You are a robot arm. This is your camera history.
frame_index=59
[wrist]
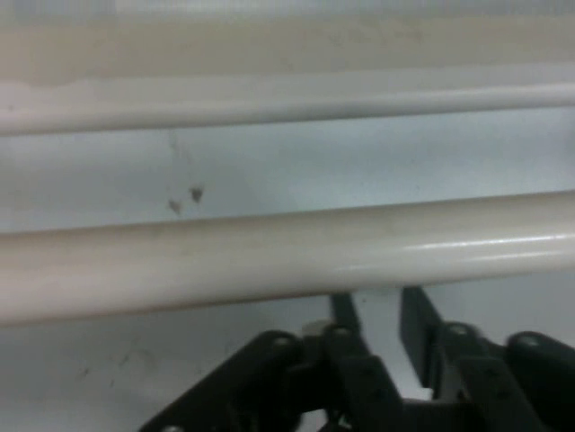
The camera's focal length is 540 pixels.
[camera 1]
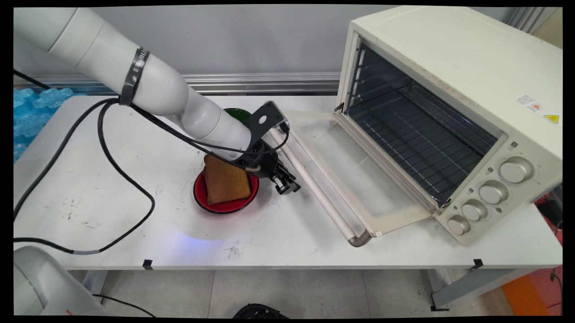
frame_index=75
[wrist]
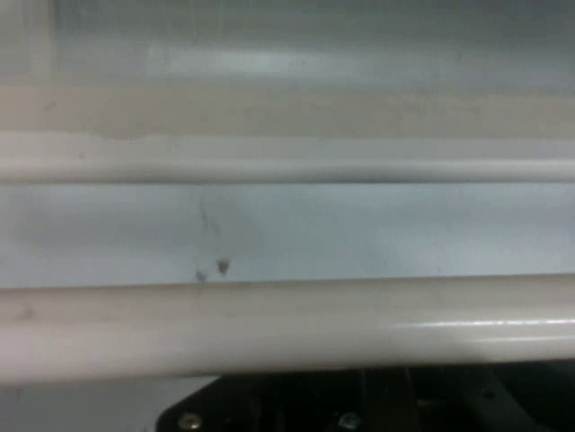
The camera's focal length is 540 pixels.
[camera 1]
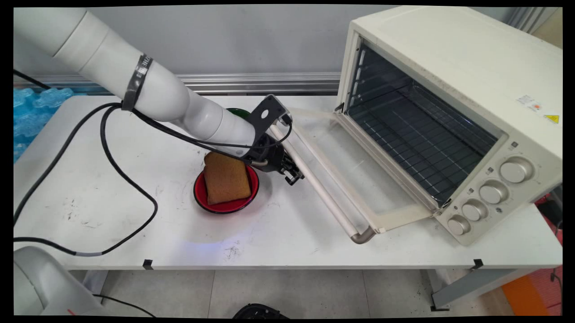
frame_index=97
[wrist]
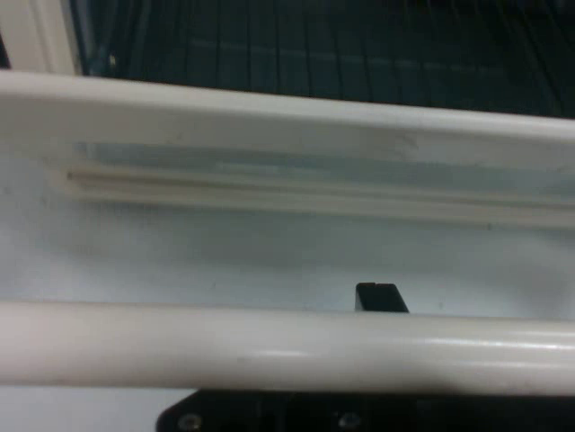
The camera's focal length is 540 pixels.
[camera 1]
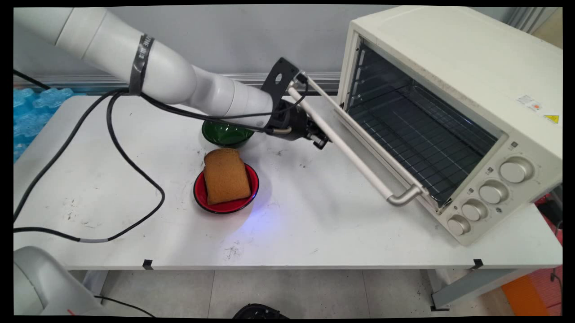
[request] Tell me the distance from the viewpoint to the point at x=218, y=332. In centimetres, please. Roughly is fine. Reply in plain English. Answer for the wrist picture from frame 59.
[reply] Estimated at 24cm.
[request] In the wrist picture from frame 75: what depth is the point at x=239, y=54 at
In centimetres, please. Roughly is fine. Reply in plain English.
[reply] Its depth is about 32cm.
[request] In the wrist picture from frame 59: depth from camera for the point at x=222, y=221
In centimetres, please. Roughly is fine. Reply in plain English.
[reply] Approximately 14cm.
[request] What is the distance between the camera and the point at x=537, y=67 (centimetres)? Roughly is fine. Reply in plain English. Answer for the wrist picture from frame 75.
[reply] Approximately 35cm.
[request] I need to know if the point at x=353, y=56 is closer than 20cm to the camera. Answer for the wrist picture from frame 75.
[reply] no
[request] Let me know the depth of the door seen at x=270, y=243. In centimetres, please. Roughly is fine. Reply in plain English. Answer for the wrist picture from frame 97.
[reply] It's roughly 38cm from the lens.
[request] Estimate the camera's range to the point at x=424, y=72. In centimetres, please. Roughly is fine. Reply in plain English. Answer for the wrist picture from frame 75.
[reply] Looks like 34cm.
